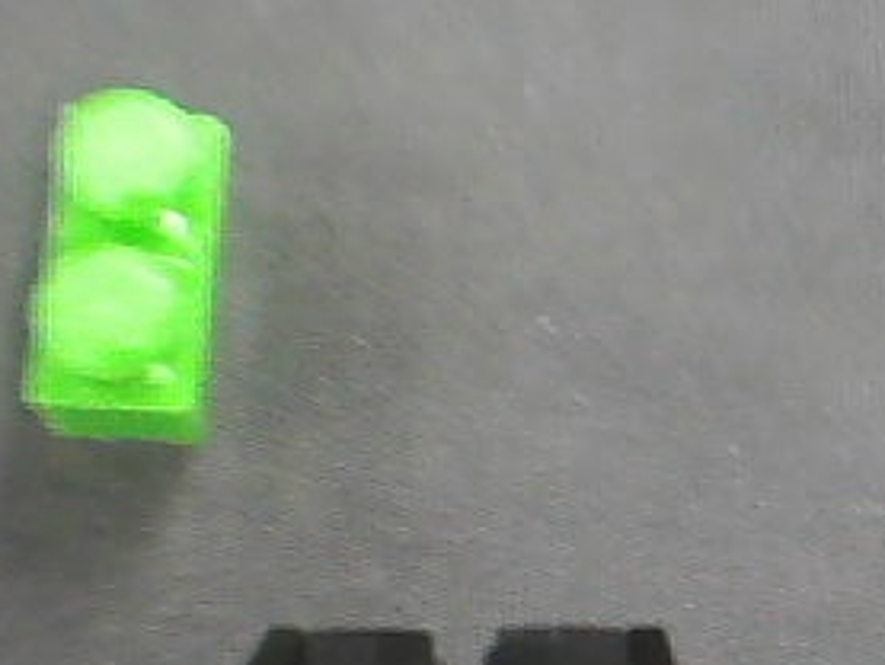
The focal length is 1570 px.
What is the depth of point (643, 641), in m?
0.106
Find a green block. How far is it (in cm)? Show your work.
Position in the image: (135, 219)
Edges: (113, 436), (142, 92)
Apparent span = sqrt((142 - 113)^2 + (436 - 92)^2) = 345 px
True span: about 6.7 cm
Depth = focal length * true span / apparent span = 1570 * 6.7 / 345 = 30.5 cm
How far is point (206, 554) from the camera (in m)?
0.327
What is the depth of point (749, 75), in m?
0.366
